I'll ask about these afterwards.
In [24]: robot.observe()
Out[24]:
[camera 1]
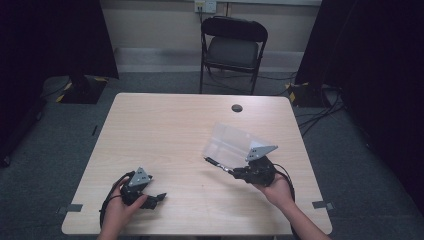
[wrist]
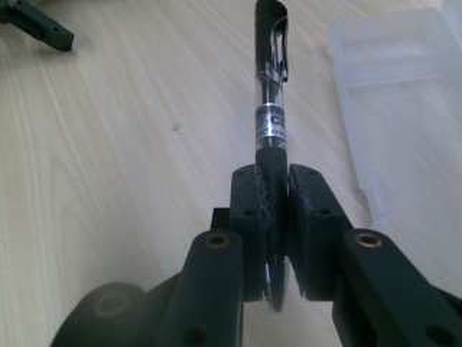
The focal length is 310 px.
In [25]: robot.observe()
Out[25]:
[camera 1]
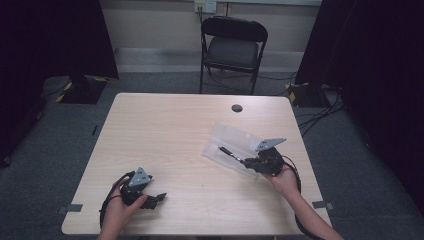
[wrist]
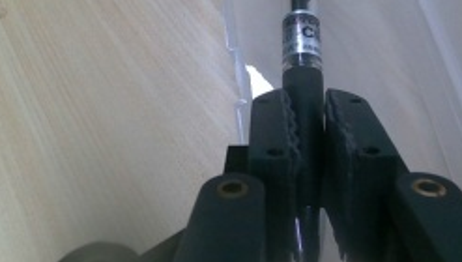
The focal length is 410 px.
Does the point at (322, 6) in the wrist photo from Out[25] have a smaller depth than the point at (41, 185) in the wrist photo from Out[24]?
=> Yes
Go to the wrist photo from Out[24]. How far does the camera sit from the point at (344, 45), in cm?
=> 21.8cm
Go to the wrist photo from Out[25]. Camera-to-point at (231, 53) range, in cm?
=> 16.6cm
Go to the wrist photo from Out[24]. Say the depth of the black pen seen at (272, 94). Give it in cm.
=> 11.1cm
